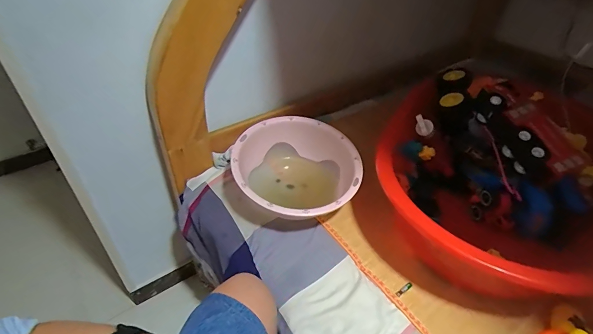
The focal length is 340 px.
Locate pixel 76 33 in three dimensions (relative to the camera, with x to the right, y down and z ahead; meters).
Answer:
(-0.360, -0.219, 0.558)

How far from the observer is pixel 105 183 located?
43.85 inches

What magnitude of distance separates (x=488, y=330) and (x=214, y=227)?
0.62 meters

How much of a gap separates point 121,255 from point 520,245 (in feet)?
3.95

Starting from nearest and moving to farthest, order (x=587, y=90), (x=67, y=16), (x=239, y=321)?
(x=67, y=16) → (x=239, y=321) → (x=587, y=90)

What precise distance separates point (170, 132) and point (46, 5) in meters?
0.43

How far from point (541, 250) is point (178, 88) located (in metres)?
0.86

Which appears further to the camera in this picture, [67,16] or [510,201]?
[510,201]

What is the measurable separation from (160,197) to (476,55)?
1330mm

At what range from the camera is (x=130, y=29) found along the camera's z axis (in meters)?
0.67

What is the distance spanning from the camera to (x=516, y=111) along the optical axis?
2.618 feet

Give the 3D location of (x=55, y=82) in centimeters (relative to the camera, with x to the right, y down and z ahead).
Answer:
(-53.5, -18.8, 75.7)

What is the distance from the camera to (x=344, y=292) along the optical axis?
0.69m

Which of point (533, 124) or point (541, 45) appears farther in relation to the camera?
point (541, 45)

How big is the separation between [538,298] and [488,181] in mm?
296

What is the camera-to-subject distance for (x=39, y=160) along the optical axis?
1.76m

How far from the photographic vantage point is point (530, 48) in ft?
4.17

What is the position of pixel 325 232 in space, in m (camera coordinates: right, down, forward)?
(0.068, 0.153, 0.792)

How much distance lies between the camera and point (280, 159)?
91.7cm

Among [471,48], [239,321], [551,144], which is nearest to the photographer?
[239,321]

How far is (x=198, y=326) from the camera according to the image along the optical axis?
1.885 ft

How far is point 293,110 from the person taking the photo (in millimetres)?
1090

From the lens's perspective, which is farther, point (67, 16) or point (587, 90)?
point (587, 90)
